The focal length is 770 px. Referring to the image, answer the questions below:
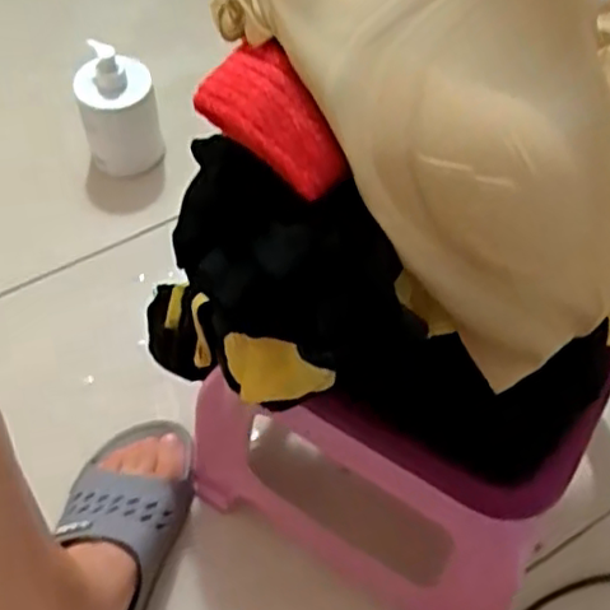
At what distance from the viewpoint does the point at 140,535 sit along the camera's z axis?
2.088ft

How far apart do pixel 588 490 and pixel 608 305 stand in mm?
422

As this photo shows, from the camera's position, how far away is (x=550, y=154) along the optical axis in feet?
1.074

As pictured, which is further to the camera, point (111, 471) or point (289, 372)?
point (111, 471)

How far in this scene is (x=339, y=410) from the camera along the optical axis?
0.433 m

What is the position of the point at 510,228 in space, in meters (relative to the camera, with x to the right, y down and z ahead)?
(0.092, -0.034, 0.342)

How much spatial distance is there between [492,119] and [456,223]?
1.83 inches

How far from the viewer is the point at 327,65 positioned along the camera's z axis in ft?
1.078

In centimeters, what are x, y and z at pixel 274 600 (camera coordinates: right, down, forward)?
(-2.6, 25.5, 67.9)

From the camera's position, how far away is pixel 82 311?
0.839 m

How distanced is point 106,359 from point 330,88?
1.854ft

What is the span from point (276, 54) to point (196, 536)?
48.7 centimetres

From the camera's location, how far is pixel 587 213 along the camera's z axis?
0.351m

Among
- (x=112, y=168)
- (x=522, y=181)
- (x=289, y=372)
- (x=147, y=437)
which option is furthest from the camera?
(x=112, y=168)

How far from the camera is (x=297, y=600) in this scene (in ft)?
2.226

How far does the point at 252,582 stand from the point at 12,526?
0.358m

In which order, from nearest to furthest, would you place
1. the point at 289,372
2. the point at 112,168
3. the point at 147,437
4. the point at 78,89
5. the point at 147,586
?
the point at 289,372, the point at 147,586, the point at 147,437, the point at 78,89, the point at 112,168

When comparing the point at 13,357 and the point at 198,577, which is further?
the point at 13,357

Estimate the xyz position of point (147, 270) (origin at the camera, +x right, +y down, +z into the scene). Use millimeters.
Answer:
(-171, -38, 840)

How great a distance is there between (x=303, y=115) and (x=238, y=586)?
18.96 inches

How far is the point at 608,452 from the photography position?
776mm

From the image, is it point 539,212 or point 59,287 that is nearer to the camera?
point 539,212

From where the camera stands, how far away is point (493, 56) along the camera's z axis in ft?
1.069
